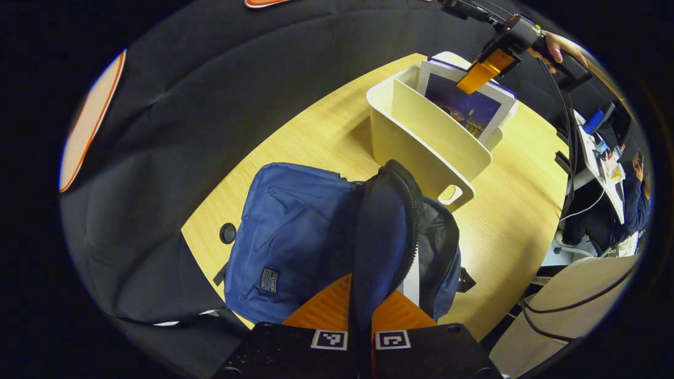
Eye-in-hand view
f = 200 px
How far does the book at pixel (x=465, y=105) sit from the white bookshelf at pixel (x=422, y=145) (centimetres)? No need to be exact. 12 cm
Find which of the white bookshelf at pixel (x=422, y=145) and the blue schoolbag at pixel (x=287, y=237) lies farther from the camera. the blue schoolbag
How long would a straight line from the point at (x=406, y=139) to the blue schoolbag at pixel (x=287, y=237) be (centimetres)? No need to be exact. 25 cm
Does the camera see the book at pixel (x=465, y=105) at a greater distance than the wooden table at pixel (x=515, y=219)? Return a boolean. false
